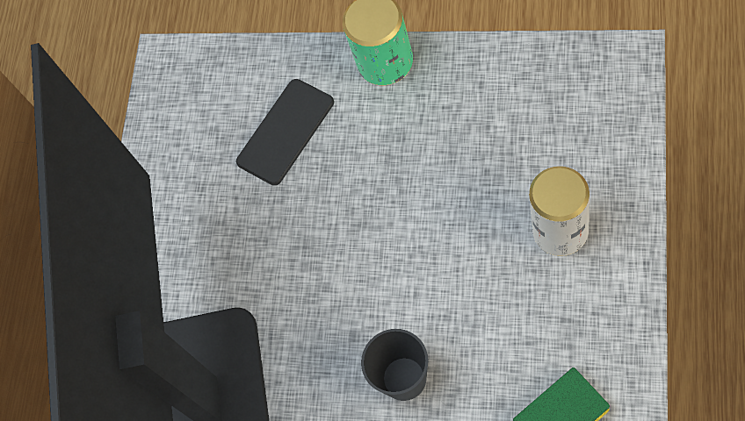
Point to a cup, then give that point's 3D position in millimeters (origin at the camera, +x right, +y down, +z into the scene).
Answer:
(395, 364), at (27, 180, 1380)

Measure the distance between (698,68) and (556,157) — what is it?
94.2cm

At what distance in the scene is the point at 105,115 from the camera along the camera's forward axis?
244.9 centimetres

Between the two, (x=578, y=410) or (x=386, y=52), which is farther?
(x=386, y=52)

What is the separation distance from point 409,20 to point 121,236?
1.296 metres

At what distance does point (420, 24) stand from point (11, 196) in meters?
0.949

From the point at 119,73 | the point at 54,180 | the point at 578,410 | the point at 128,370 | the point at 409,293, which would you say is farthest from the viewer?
the point at 119,73

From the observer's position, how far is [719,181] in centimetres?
218.4

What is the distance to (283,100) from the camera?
1.531 meters

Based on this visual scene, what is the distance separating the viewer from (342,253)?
4.747 ft

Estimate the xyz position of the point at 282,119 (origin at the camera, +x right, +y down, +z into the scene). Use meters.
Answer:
(-0.116, -0.117, 1.520)

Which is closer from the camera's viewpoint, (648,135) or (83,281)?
(83,281)

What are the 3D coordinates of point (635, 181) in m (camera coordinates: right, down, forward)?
(0.317, -0.034, 1.421)

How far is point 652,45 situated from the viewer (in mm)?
1485

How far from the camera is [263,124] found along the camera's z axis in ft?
4.994

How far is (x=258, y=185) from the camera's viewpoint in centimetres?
150.0

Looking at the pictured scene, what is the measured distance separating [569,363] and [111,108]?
139.9 centimetres

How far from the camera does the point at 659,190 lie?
141.2cm
